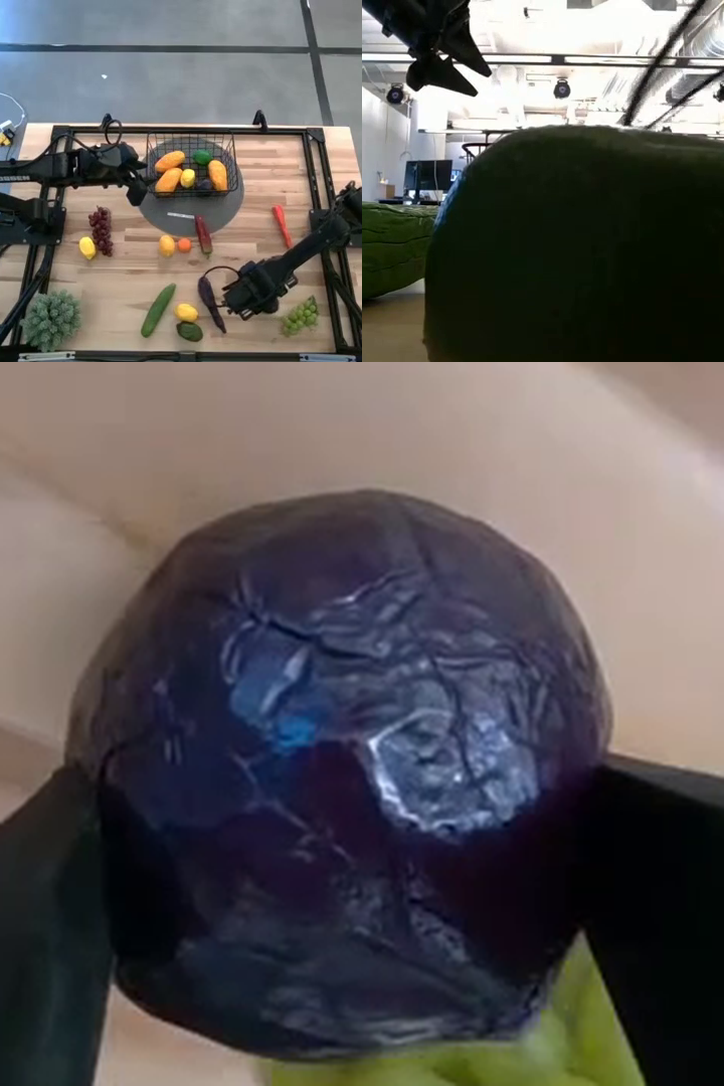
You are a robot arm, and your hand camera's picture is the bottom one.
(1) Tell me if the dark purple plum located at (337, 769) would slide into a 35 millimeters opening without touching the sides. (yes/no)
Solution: No.
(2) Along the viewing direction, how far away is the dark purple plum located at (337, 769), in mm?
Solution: About 84 millimeters.
